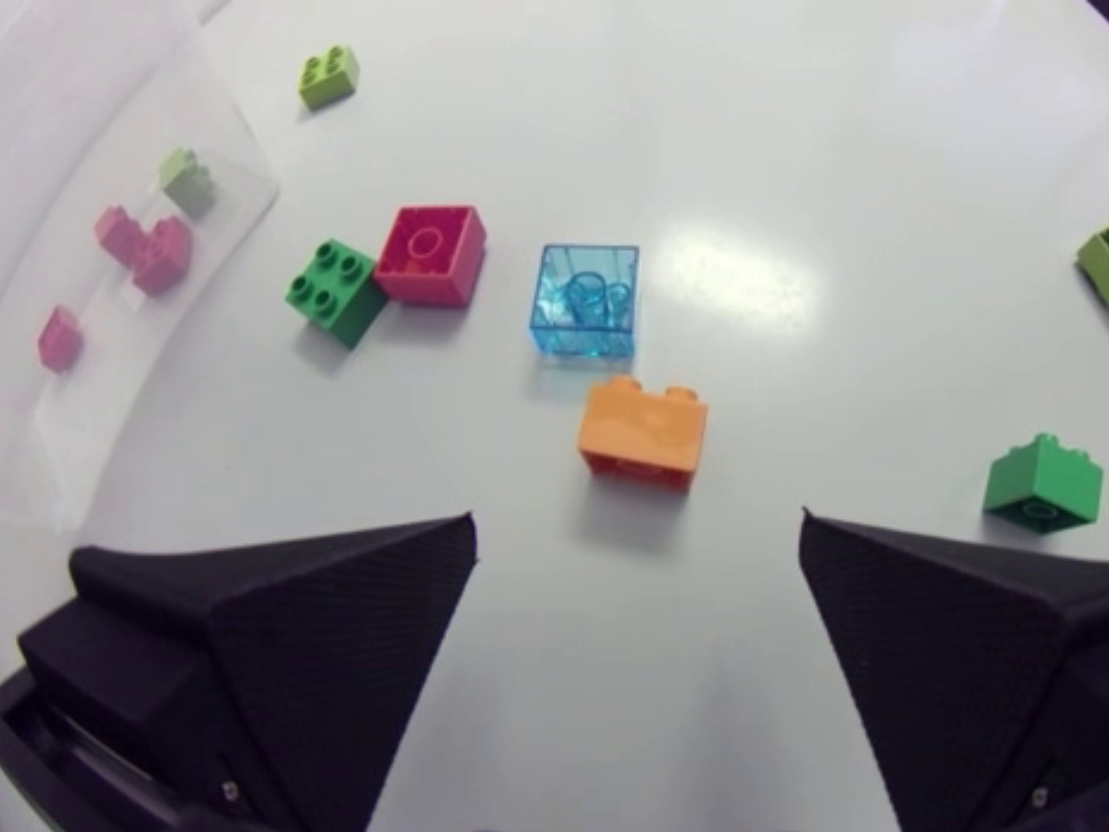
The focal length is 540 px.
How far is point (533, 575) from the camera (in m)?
0.16
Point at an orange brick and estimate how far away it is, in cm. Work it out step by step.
Pixel: (640, 430)
Edges: (583, 418), (702, 444)
Size in the image = √((702 - 583)² + (444 - 418)²) = 122 px
Actual size ≈ 3.2 cm
Distance = focal length × actual size / size in the image = 540 × 3.2 / 122 = 14.2 cm
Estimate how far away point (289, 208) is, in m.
0.22
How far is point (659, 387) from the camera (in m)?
0.18
